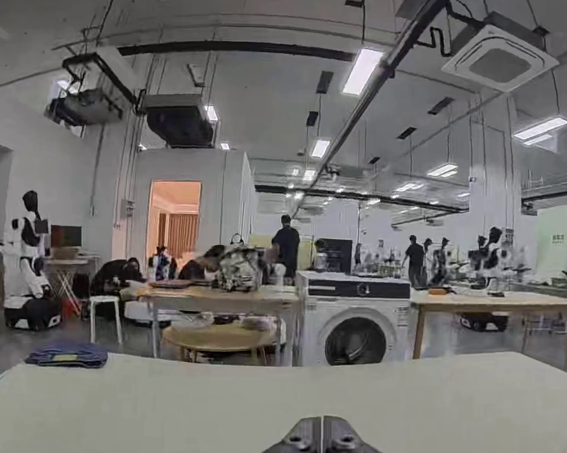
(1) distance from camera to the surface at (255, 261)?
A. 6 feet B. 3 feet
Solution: A.
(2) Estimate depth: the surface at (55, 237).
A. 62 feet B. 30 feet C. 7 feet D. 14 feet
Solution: D.
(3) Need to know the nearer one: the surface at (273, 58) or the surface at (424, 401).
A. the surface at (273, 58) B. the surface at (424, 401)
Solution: B.
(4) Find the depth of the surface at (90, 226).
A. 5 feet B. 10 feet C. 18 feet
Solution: C.
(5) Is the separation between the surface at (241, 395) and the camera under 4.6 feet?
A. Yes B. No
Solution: A.
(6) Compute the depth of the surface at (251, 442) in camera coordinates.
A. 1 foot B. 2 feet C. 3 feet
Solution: B.
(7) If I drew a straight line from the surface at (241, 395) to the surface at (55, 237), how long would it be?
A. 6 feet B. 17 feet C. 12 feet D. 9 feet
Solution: B.
